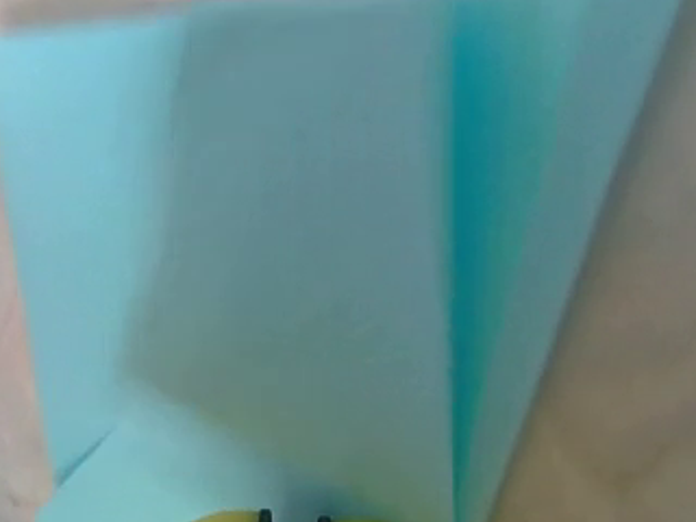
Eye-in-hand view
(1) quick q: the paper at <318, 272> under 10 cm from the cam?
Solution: yep
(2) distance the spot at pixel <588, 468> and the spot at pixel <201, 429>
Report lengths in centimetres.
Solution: 4.4 cm
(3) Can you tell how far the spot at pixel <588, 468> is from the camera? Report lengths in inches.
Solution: 3.0 in
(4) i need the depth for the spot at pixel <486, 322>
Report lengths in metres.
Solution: 0.076 m
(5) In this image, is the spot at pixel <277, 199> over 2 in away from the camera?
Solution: yep
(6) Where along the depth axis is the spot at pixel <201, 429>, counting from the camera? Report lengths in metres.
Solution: 0.099 m
